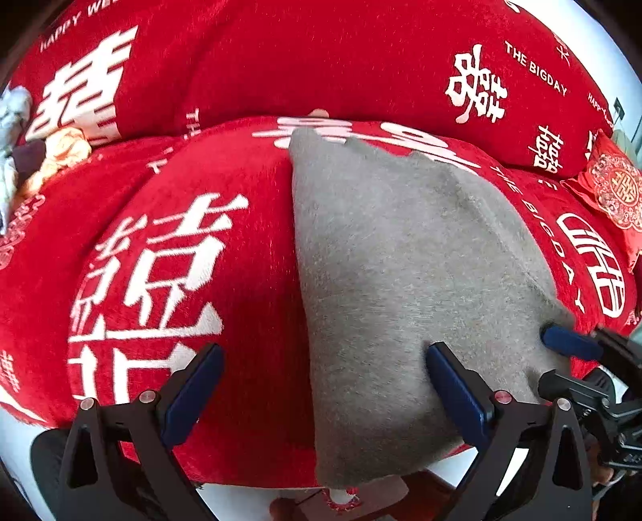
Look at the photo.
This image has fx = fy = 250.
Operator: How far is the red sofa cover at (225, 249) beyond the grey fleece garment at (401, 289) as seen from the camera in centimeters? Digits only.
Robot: 5.9
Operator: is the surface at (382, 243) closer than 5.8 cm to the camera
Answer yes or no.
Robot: no
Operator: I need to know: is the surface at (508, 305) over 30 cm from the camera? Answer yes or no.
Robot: no
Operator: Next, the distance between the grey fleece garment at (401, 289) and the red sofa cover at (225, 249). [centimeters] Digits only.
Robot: 13.2
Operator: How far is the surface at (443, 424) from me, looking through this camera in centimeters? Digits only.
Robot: 8.8
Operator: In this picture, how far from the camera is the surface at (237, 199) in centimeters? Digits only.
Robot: 21.5
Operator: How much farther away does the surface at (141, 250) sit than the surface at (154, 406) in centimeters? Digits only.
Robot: 11.6
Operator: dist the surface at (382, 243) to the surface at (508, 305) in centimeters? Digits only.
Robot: 9.6
